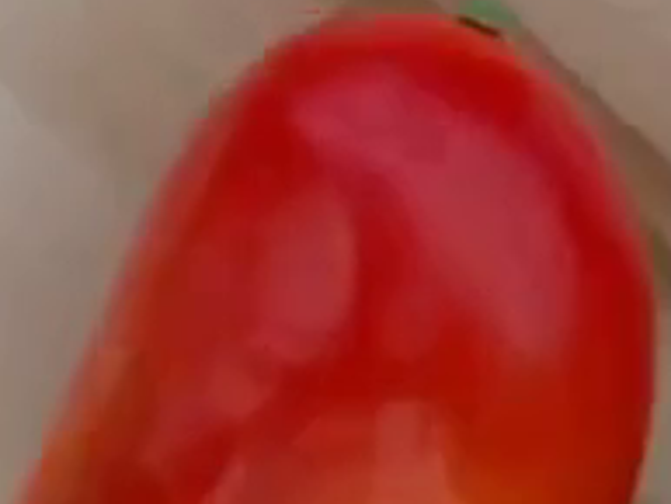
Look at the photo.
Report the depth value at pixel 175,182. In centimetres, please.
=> 11.4 cm
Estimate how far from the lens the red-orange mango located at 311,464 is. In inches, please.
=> 3.9 in
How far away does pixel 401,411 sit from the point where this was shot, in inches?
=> 3.9 in
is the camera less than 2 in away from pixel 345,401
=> no
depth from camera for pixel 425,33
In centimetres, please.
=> 10.9 cm
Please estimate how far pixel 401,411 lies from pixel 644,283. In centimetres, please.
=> 2.9 cm
